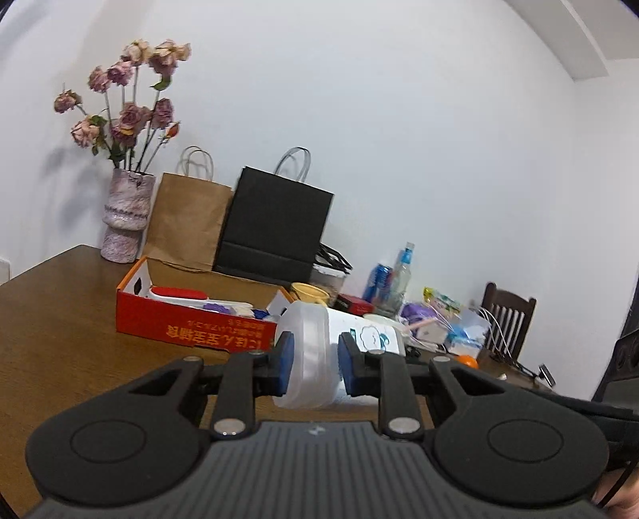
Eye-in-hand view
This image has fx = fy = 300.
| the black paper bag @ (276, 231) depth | 76.7 cm |
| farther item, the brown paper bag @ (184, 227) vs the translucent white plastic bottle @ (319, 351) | the brown paper bag |
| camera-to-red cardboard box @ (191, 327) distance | 42.2 cm |
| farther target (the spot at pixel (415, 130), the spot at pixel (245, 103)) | the spot at pixel (415, 130) |
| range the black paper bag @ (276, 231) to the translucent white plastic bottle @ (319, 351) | 64.3 cm |
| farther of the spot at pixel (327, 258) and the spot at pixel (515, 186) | the spot at pixel (515, 186) |
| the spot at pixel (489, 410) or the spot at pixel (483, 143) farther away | the spot at pixel (483, 143) |
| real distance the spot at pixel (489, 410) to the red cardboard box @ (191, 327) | 43.8 cm |
